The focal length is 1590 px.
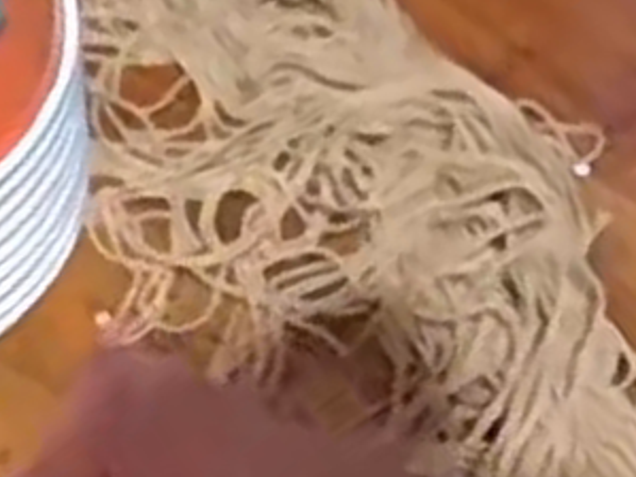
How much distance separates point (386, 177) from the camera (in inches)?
19.53

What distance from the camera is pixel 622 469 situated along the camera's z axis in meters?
0.45

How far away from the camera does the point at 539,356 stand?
0.45m

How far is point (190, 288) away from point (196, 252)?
17mm

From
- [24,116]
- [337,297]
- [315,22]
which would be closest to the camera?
[24,116]

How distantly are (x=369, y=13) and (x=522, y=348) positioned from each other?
5.69 inches

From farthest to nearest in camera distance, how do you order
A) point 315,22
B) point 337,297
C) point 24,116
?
1. point 315,22
2. point 337,297
3. point 24,116

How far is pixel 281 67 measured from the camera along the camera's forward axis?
0.53 metres

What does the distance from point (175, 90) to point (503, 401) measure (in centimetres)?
16.6

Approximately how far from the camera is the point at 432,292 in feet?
1.54

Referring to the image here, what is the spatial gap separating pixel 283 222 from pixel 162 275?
0.05m

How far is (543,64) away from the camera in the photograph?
1.827 feet

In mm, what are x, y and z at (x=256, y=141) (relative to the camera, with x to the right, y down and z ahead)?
(-20, -32, 519)

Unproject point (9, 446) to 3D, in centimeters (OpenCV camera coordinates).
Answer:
(-8.9, 6.0, 45.6)

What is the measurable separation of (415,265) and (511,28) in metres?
0.13

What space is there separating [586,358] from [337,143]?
10.8 cm

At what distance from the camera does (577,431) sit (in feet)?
1.47

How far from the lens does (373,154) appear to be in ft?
1.66

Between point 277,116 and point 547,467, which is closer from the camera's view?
point 547,467

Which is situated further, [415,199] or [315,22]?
[315,22]

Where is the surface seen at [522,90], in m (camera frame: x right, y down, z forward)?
(0.071, -0.052, 0.554)

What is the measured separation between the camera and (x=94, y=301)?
0.48 m

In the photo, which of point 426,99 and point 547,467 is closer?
point 547,467
